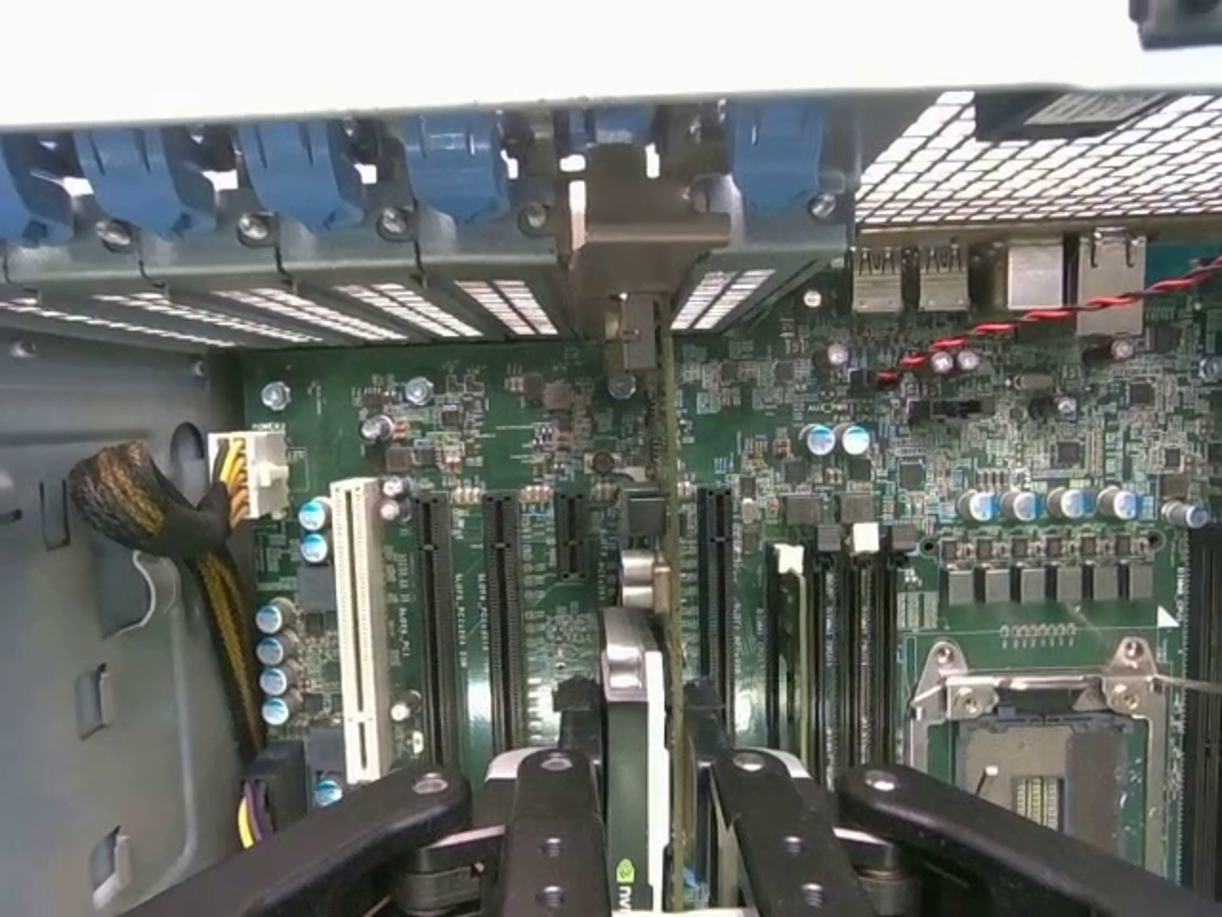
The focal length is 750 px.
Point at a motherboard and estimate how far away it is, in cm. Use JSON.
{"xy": [930, 554], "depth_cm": 21.9}
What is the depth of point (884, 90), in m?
0.065
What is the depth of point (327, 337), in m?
0.190
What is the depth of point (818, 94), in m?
0.066
